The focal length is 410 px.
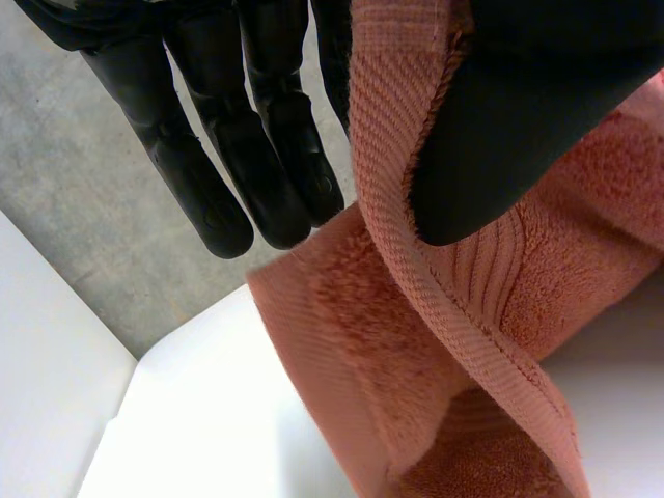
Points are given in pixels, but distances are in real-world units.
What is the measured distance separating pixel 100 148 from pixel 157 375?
0.981 ft

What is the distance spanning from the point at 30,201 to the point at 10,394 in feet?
0.909

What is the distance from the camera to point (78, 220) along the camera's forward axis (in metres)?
0.541

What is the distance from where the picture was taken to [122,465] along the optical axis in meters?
0.353

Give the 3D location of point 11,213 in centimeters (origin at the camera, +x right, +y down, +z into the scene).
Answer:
(-41.3, -5.1, 51.8)

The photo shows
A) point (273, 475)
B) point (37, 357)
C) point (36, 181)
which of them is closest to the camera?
point (273, 475)

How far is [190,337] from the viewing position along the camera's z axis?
53.7cm

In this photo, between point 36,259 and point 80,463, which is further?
point 36,259

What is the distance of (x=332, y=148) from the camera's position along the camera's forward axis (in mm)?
585

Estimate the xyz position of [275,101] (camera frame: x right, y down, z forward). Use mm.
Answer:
(-19, -50, 133)

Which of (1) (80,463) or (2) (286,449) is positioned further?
(1) (80,463)

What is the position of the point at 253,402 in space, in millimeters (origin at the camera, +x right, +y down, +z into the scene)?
(-67, 126, 341)

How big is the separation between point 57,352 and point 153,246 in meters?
0.183

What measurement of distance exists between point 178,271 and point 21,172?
0.748ft

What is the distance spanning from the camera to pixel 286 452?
27.2cm

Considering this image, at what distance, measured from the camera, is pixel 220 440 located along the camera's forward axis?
319 millimetres

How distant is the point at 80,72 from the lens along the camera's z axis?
0.496 m

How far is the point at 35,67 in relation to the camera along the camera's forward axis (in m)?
0.483

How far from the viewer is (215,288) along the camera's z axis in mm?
613

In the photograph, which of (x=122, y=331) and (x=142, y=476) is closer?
(x=142, y=476)

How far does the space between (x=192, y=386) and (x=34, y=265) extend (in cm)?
27.6

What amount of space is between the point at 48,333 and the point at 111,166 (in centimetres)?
22.2

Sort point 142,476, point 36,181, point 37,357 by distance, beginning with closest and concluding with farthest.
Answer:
point 142,476, point 37,357, point 36,181
